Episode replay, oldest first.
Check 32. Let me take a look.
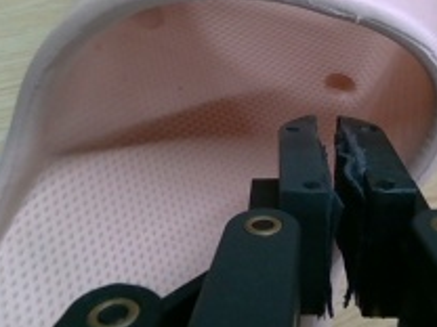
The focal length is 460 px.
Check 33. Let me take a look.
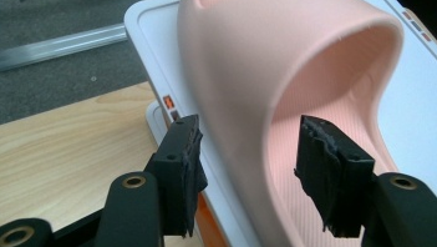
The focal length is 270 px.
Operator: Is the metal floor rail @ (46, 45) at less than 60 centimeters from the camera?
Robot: No.
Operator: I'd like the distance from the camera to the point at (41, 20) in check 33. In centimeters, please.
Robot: 116.4 centimeters.
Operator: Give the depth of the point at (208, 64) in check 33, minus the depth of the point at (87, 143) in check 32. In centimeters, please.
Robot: 2.8 centimeters.
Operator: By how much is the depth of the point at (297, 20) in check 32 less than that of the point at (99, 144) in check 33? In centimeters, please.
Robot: 17.2 centimeters.
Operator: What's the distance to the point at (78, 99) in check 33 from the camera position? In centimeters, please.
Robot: 104.6 centimeters.
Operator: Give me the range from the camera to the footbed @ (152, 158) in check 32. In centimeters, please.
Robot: 14.2 centimeters.
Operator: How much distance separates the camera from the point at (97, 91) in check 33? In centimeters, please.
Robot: 107.0 centimeters.
